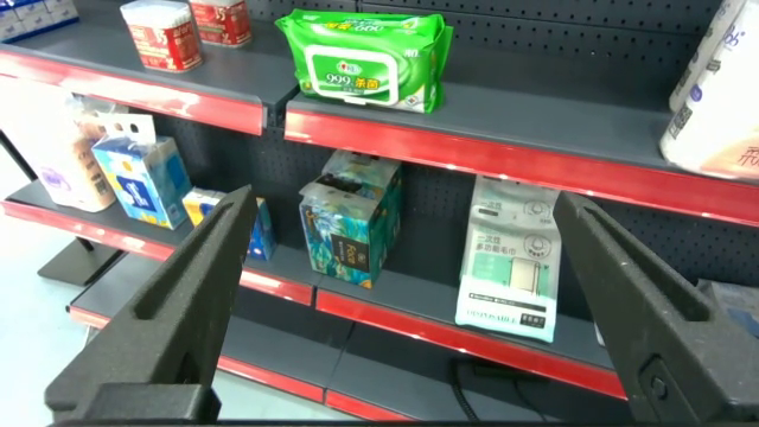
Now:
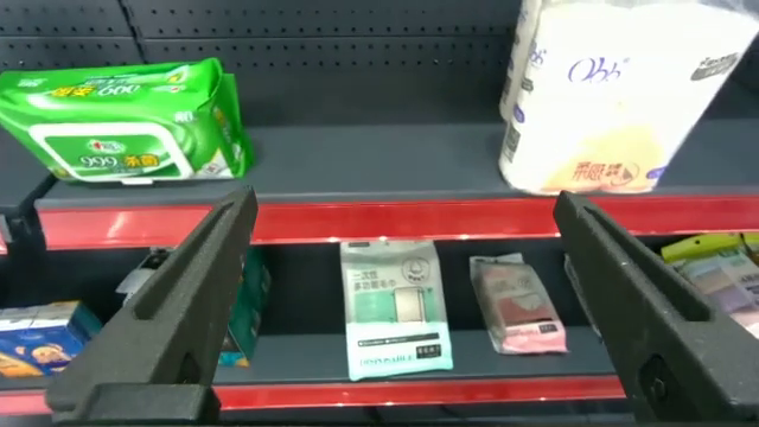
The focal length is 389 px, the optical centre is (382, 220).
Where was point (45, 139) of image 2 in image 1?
[312, 56]
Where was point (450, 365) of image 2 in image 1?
[550, 339]
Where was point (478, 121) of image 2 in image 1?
[644, 108]
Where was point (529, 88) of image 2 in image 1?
[715, 68]
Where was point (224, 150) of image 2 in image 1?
[426, 87]
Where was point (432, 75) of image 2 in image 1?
[603, 65]
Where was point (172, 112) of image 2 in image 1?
[404, 48]
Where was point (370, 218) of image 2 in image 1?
[530, 163]
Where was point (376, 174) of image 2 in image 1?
[541, 131]
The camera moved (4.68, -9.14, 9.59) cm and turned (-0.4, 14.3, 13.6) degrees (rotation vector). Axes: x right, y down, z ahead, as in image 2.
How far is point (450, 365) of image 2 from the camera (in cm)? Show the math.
Same point in image 1: (550, 339)
Lens distortion: small
Corrected for the turn = (550, 339) rotated by (0.4, -14.3, -13.6) degrees = (465, 298)
Parallax in y = 298 - 365 = -67 px
Pixels from centre = 298 - 220 = 78 px
Depth = (focal length * move down - pixels from centre * move ahead) / parallax = (389 * (-9.14) - 78 * 9.59) / (-67) = (-3555.46 - 748.02) / (-67) = -4303.48 / (-67) = 64.2 cm
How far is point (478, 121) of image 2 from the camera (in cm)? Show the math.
Same point in image 1: (644, 108)
Lens distortion: small
Corrected for the turn = (644, 108) rotated by (0.4, -14.3, -13.6) degrees = (493, 76)
Parallax in y = 76 - 121 = -45 px
Pixels from centre = 76 - 220 = -144 px
Depth = (focal length * move down - pixels from centre * move ahead) / parallax = (389 * (-9.14) - (-144) * 9.59) / (-45) = (-3555.46 - (-1380.96)) / (-45) = -2174.5 / (-45) = 48.3 cm
